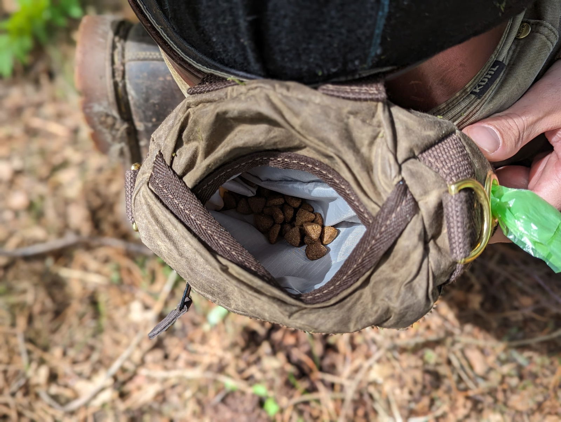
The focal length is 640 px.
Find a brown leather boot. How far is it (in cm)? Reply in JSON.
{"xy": [122, 85], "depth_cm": 50.5}
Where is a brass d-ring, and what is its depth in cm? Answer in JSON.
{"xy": [485, 206], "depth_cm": 30.5}
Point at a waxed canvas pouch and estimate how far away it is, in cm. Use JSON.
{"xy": [317, 168], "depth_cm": 31.4}
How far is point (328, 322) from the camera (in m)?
0.306
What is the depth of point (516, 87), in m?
0.367
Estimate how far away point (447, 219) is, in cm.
29.6
